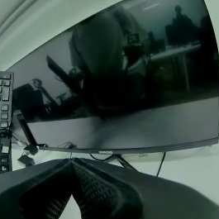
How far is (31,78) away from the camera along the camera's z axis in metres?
0.33

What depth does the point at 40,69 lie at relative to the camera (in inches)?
12.30

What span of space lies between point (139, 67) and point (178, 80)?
88 millimetres

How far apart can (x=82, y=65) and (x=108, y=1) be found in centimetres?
55.2

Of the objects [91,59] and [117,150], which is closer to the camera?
[91,59]

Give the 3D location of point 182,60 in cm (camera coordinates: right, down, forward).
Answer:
(15.1, -9.2, 23.8)

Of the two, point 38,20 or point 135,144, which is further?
point 38,20

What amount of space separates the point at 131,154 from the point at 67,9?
2.822ft

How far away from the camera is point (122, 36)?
0.24m

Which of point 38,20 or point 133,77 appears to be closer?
point 133,77

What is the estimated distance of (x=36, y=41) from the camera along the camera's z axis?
707 millimetres

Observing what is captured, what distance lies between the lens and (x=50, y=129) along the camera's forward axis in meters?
0.41

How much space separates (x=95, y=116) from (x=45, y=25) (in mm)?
762

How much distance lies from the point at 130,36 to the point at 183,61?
0.12m

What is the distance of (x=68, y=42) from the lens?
0.27m

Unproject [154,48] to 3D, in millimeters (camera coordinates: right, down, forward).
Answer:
(96, -119, 239)

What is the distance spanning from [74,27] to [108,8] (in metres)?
0.09

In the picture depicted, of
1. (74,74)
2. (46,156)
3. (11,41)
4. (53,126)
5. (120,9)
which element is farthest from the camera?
(11,41)

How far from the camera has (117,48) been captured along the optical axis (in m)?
0.25

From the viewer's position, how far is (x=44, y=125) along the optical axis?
412 millimetres

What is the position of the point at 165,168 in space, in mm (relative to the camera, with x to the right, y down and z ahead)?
(187, 191, 405)

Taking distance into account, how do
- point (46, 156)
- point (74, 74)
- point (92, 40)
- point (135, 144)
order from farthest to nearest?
point (46, 156) → point (135, 144) → point (74, 74) → point (92, 40)

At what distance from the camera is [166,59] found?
9.60 inches
